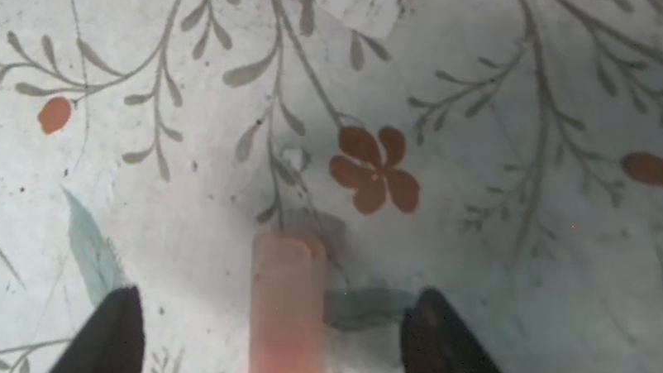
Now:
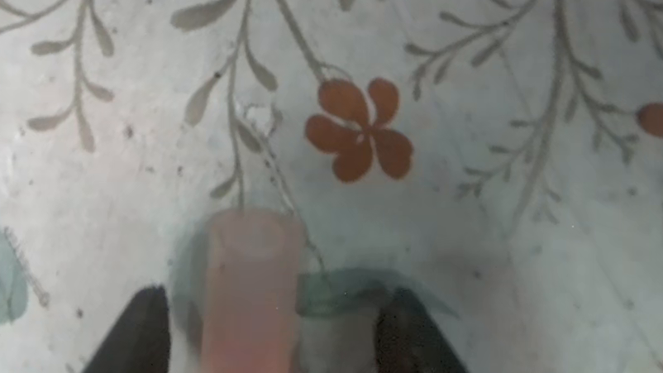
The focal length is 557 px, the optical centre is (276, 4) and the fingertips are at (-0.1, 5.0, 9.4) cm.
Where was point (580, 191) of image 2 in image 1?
[574, 231]
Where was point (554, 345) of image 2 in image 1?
out of view
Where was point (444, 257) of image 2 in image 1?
[453, 283]
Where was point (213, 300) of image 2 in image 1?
[257, 305]
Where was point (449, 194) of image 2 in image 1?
[453, 228]
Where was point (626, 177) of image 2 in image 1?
[617, 220]
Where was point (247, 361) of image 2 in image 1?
[285, 359]
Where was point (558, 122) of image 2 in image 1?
[548, 167]
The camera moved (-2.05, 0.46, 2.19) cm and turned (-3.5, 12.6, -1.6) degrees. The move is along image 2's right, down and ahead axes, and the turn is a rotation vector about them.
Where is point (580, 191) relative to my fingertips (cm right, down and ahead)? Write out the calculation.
Same point in image 1: (574, 231)
Lens distortion: small
Corrected for the turn = (574, 231) rotated by (3.5, -12.6, 1.6) degrees = (421, 181)
Shift in x = 421 - 580 = -159 px
Pixels from centre = 421 - 276 = 145 px
Depth = (focal length × move right - pixels from centre × move ahead) / shift = (557 × (-2.05) - 145 × 2.19) / (-159) = (-1141.85 - 317.55) / (-159) = -1459.4 / (-159) = 9.2 cm
Right of the camera ≈ 5.0 cm
Down from the camera ≈ 2.9 cm
Offset = (right, down, depth) - fingertips = (5.0, 2.9, 9.2) - (-0.1, 5.0, 9.4) = (5.1, -2.1, -0.2) cm
Would closing now pinch that exact spot? no
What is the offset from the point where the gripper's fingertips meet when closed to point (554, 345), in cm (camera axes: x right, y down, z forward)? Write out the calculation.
Same point in image 1: out of view, so can't triangulate
Depth ≈ 9.6 cm
Right of the camera ≈ 4.8 cm
Down from the camera ≈ 5.5 cm
Offset = (right, down, depth) - fingertips = (4.8, 5.5, 9.6) - (-0.1, 5.0, 9.4) = (4.9, 0.5, 0.2) cm
Would closing now pinch that exact spot? maybe
